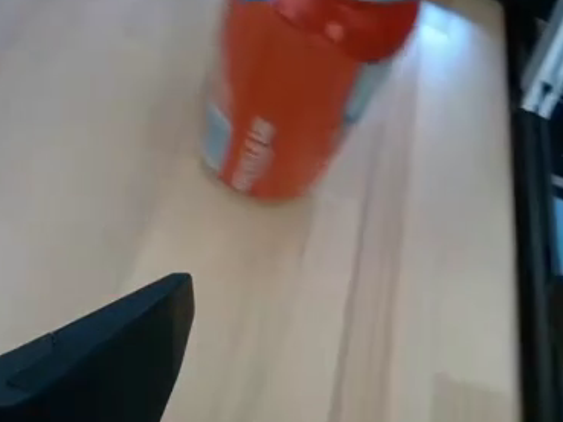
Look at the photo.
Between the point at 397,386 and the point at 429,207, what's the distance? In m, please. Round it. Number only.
0.10
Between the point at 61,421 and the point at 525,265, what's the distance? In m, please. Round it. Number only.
0.26
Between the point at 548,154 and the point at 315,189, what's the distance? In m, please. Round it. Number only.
0.16
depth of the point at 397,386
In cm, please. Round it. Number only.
21
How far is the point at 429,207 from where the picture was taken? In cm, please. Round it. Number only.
26
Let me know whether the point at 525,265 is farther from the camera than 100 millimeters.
Yep
